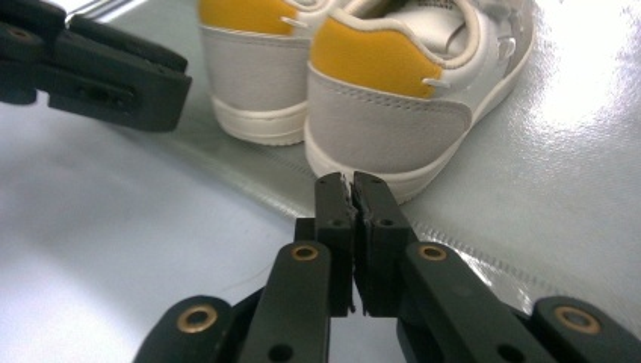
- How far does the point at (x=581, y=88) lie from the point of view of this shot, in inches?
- 6.5 in, roughly.
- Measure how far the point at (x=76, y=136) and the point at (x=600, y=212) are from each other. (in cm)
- Somewhere around 25.2 cm.
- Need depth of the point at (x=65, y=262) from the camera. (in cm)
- 13.4 cm, roughly.
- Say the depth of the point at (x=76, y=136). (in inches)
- Close to 7.1 in.
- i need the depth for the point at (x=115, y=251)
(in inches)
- Roughly 5.3 in from the viewpoint.
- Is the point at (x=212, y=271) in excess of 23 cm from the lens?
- no
